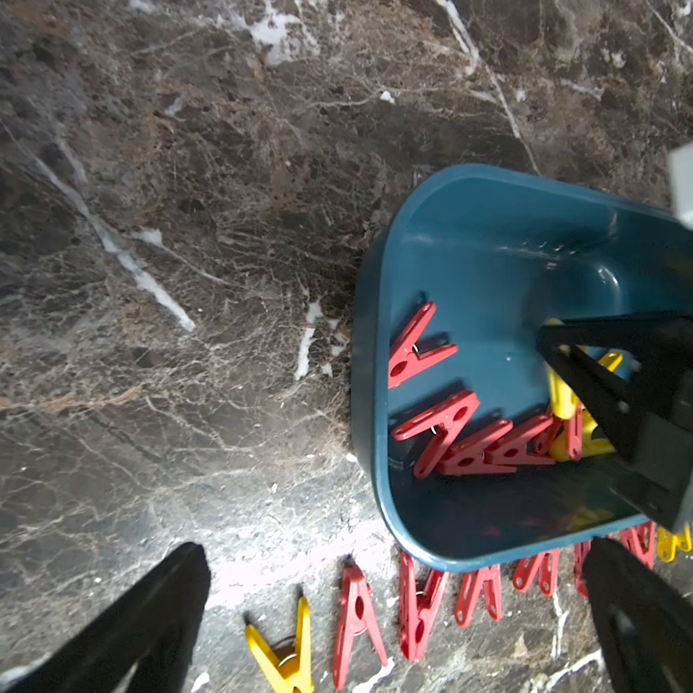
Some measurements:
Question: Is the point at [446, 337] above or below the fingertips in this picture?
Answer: above

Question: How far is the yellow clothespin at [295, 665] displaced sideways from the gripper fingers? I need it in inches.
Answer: left by 1.9

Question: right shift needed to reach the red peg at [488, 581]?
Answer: yes

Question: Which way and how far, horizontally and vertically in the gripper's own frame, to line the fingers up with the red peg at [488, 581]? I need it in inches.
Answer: right by 2.4; down by 6.1

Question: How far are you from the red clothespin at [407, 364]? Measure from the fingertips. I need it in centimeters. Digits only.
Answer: 12.2

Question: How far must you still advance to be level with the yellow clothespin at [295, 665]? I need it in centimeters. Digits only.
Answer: 4.1

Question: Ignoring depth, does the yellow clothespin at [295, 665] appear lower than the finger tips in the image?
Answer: yes

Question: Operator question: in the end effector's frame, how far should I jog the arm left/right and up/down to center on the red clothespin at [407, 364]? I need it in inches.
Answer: right by 0.3; down by 0.8

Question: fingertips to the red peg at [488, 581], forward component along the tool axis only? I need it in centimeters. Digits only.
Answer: 9.3

